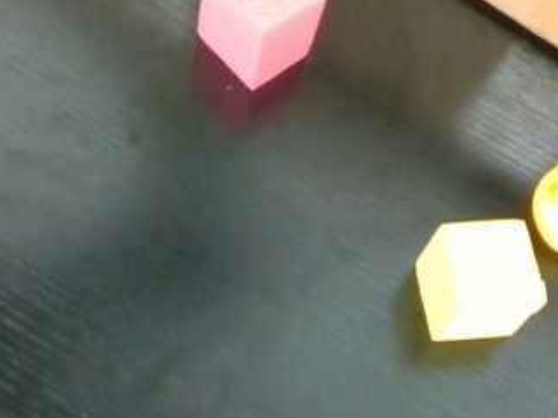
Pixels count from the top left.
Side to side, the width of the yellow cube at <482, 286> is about 2.0 inches.
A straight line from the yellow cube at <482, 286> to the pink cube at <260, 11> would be 5.6 inches long.
